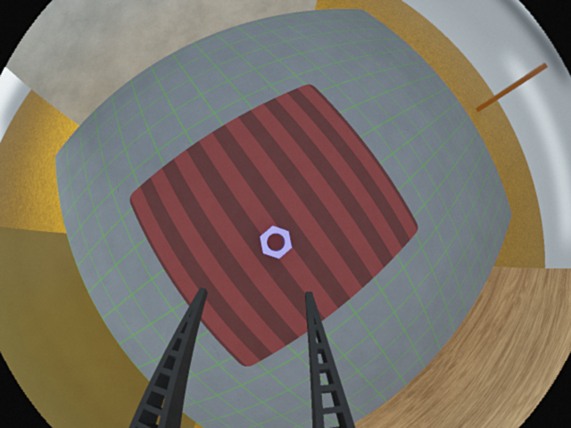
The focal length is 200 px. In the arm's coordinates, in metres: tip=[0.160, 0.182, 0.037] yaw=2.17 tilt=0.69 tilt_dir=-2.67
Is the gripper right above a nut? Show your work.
Nut: pixel (283, 250)
Where the gripper would land, going straight down: (257, 276)
Error right in the image ~ 0.024 m
Error up in the image ~ 0.026 m
Image right, in the arm's axes = (cos(yaw), sin(yaw)) = (cos(2.17), sin(2.17)) = (-0.564, 0.826)
Image up, in the arm's axes = (-sin(yaw), cos(yaw)) = (-0.826, -0.564)
Move = error right * image right + error up * image up = 0.024 * (-0.564, 0.826) + 0.026 * (-0.826, -0.564) = (-0.035, 0.005) m
Goal = tip + move = (0.160, 0.182) + (-0.035, 0.005) = (0.125, 0.187) m
Distance to move = sqrt((-0.035)**2 + 0.005**2) = 0.035 m
Lined up (within 0.02 m)? 0.035 >= 0.02, so no
